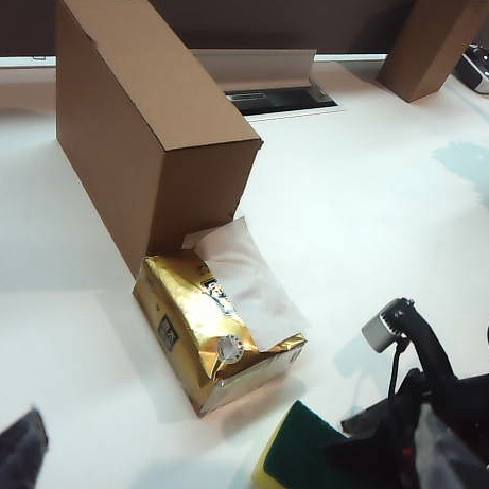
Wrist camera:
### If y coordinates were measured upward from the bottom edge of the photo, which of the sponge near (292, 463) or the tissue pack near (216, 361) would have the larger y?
The tissue pack

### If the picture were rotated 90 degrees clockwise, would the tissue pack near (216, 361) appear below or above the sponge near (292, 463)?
Above

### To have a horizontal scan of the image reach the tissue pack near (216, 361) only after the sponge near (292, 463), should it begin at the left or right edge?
Right

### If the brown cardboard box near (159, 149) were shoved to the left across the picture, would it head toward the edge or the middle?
The edge

